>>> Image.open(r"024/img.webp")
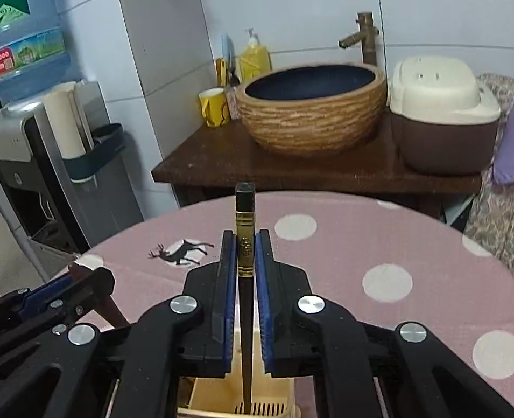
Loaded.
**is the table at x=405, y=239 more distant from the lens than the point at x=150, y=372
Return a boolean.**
true

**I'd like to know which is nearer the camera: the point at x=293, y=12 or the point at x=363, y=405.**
the point at x=363, y=405

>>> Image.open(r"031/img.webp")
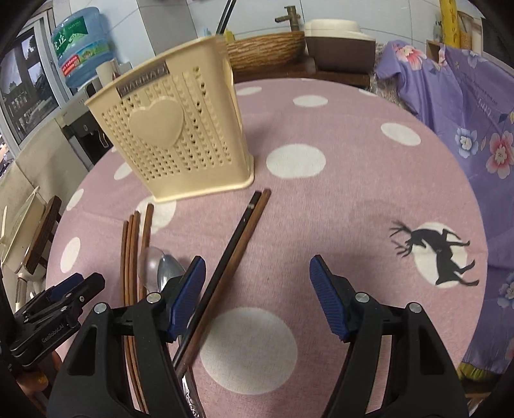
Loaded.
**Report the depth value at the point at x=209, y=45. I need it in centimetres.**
roughly 9.9 centimetres

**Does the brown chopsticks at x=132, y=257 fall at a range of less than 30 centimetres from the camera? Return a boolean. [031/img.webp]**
true

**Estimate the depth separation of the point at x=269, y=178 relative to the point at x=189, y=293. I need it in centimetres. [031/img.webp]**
roughly 12.6 centimetres

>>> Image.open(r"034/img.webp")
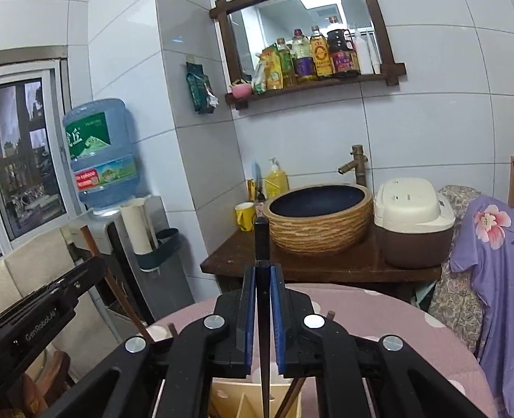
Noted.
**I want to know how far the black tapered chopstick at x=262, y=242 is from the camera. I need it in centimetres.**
roughly 12.1 centimetres

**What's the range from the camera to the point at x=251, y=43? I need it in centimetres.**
roughly 98.9 centimetres

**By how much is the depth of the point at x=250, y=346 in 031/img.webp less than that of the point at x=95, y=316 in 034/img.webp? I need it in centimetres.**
81.3 centimetres

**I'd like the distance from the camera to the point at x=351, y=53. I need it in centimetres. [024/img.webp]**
roughly 91.8 centimetres

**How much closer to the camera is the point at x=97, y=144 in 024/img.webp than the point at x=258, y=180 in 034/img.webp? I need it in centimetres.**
42.8 centimetres

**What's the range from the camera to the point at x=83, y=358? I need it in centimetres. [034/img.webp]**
roughly 80.5 centimetres

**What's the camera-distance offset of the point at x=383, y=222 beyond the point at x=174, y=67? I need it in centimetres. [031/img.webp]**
roughly 4.1 centimetres

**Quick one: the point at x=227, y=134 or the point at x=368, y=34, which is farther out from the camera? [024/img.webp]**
the point at x=227, y=134

